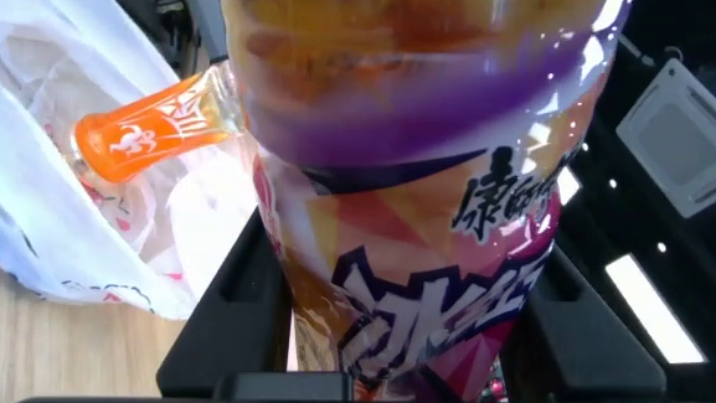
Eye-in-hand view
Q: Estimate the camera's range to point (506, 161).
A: Around 62 mm.
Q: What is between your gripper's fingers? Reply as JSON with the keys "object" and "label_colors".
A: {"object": "bottle", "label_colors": ["purple", "orange", "pink", "white"]}
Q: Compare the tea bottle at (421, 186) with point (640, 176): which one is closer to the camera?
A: Closer: the tea bottle at (421, 186)
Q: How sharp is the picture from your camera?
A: Somewhat soft and blurry.
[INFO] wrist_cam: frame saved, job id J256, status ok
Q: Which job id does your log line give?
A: The job id is J256.
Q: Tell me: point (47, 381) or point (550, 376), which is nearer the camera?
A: Point (550, 376), by the look of it.
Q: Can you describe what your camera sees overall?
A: A large bottle with a colourful wrapper and Chinese lettering fills the middle of the view, between the dark gripper fingers. To the left, a bottle with an orange label lies on a white plastic bag on a light wood-like surface. The background on the right is dark, with bright lights and a pale rectangular panel.
